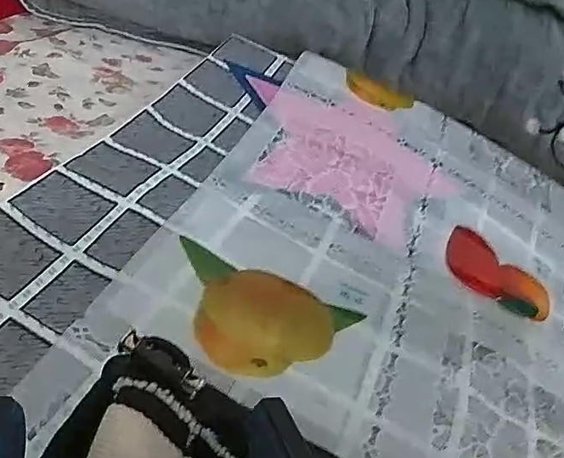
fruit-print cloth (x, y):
[443, 298]
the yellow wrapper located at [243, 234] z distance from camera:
no yellow wrapper visible
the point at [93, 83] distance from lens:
313 mm
